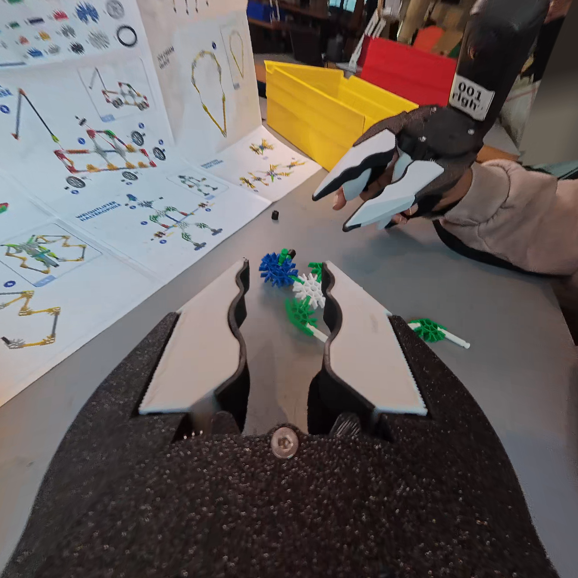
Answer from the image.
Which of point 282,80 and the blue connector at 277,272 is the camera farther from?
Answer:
Point 282,80 is further.
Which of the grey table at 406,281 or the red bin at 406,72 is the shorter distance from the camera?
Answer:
I'd say the grey table.
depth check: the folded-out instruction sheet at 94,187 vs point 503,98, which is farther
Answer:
The folded-out instruction sheet at 94,187, I'd say.
